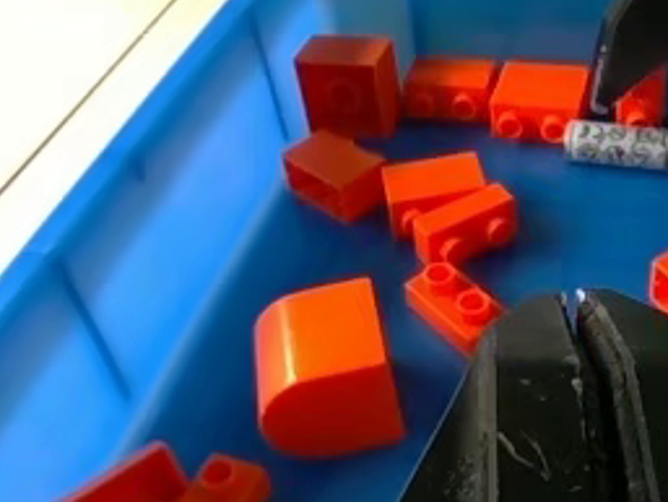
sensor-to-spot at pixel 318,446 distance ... 0.258 m
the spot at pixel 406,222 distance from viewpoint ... 0.313 m
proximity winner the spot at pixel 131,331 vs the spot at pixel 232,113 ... The spot at pixel 131,331
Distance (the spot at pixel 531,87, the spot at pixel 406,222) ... 0.078 m
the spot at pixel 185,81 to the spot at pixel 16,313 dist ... 0.090 m
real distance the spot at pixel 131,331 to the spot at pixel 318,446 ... 0.059 m
